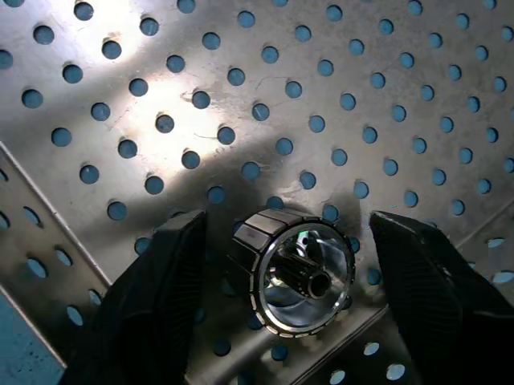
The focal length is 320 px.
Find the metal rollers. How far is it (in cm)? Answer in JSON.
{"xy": [296, 273], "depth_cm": 9.1}
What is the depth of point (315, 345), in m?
0.114
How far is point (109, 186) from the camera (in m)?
0.100
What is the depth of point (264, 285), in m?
0.092
